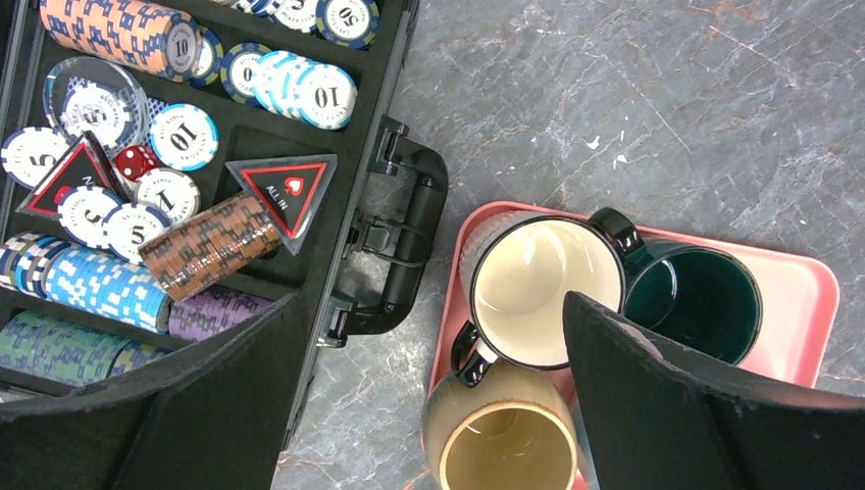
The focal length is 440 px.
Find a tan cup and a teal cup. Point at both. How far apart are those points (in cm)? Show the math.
Tan cup: at (500, 436), depth ~ 33.9 cm
Teal cup: at (692, 291), depth ~ 32.4 cm
Offset across the image ~ 18.0 cm
Depth offset = 33.9 - 32.4 = 1.5 cm
Total distance = sqrt(offset across the image**2 + depth offset**2) = sqrt(18.0**2 + 1.5**2) = 18.1 cm
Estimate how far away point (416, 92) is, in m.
0.32
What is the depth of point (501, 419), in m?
0.34
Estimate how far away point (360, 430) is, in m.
0.35
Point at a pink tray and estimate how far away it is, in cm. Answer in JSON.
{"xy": [797, 281], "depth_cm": 35.2}
